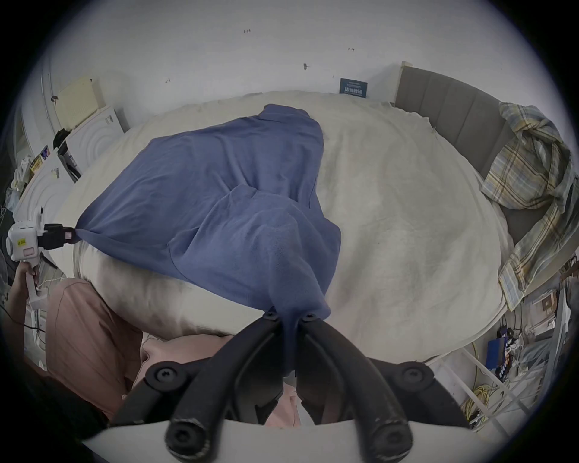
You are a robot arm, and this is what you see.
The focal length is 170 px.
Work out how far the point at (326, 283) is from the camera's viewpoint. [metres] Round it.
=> roughly 0.19 metres
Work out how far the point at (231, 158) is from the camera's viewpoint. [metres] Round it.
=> roughly 0.32 metres
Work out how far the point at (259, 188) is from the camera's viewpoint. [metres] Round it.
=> roughly 0.27 metres
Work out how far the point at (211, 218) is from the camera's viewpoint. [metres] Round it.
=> roughly 0.22 metres
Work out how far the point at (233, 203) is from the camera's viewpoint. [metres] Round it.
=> roughly 0.23 metres
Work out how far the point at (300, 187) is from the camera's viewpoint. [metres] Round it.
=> roughly 0.27 metres
